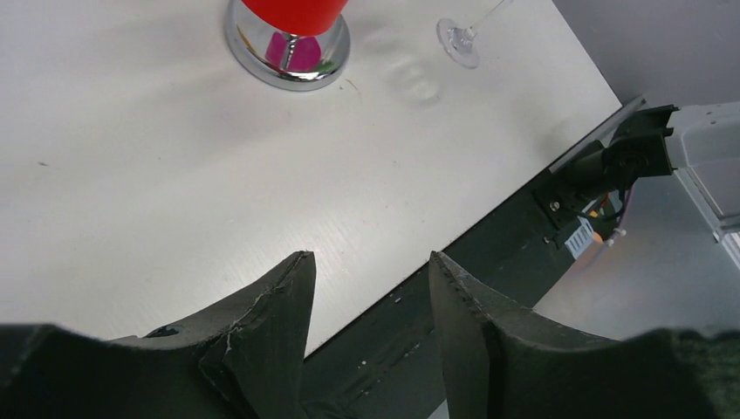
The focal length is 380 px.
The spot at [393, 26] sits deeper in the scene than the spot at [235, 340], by 18.0 in.
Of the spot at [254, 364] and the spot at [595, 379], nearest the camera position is the spot at [595, 379].
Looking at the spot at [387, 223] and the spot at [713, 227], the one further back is the spot at [713, 227].
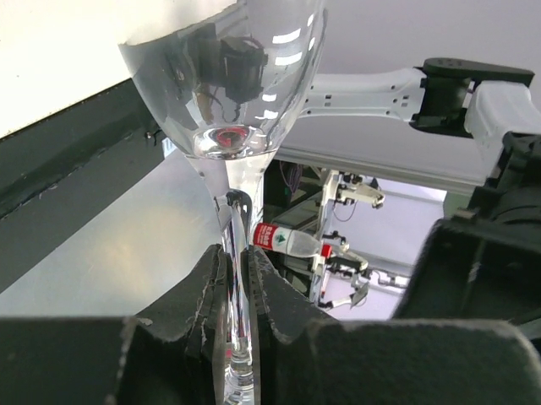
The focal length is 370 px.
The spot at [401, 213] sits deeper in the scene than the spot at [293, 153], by 86.0 in.
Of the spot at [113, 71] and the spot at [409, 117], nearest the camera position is the spot at [113, 71].
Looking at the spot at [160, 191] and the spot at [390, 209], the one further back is the spot at [390, 209].
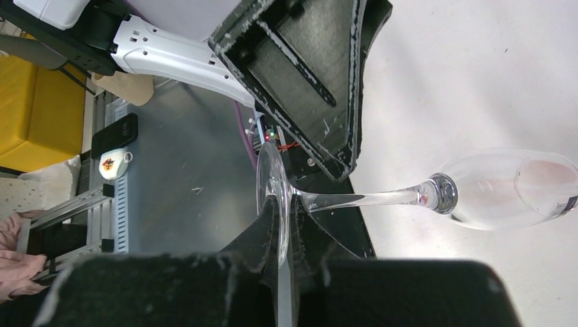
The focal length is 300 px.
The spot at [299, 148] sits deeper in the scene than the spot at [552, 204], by 12.7 in.
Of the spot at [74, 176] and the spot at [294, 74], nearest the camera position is the spot at [294, 74].
